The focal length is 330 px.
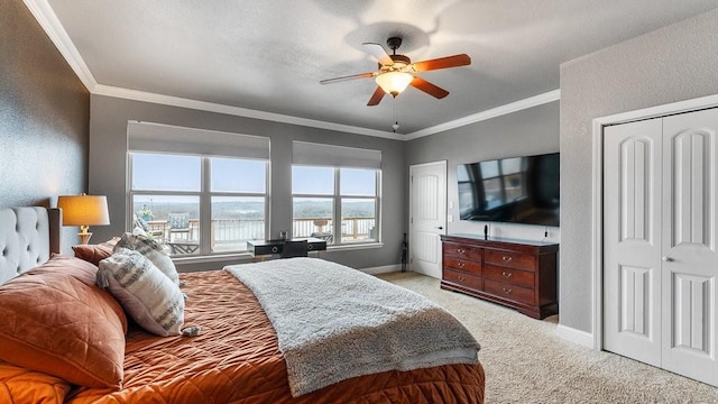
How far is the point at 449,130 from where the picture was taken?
17.5ft

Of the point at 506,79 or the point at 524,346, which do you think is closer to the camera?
the point at 524,346

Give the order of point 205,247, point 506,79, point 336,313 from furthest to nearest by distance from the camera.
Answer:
point 205,247 → point 506,79 → point 336,313

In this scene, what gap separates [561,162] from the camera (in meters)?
3.19

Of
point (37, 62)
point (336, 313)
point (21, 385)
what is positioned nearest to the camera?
point (21, 385)

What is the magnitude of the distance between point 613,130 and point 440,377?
2.61 m

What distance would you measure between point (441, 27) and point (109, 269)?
2.56m

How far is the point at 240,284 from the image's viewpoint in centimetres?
235

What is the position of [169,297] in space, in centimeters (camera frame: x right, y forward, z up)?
(-89, 156, -45)

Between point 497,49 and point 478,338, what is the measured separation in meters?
2.59

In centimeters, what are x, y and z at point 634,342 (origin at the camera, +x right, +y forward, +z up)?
(222, 269, -114)

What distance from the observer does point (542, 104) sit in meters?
4.05

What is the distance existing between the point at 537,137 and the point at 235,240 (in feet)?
14.0

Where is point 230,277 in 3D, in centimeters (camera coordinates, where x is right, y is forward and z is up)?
(-99, 255, -58)

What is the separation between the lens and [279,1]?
2211 millimetres

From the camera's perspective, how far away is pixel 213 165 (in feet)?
14.9

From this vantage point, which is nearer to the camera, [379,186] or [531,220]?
[531,220]

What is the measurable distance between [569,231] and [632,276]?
583 mm

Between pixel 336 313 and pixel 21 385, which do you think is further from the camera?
pixel 336 313

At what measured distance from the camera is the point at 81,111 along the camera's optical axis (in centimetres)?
345

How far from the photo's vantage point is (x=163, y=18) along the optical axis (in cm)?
241

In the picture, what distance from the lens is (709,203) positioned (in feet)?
7.66

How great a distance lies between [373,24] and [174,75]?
2271mm
